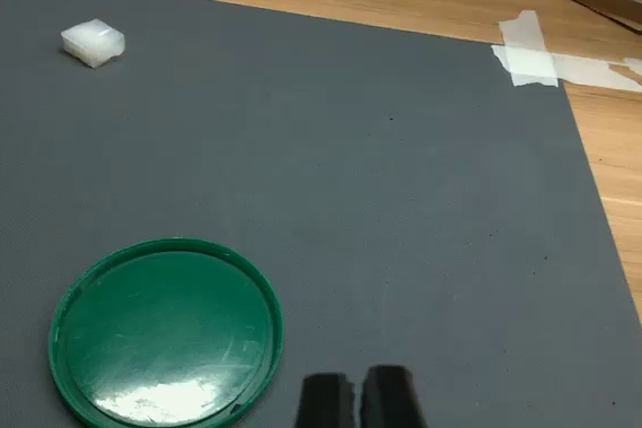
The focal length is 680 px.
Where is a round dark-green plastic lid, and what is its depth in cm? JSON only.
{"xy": [165, 337], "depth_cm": 25.8}
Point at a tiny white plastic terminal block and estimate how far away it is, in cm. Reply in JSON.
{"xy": [93, 41], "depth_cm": 38.8}
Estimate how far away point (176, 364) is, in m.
0.251
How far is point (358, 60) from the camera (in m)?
0.424
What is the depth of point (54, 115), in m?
0.348
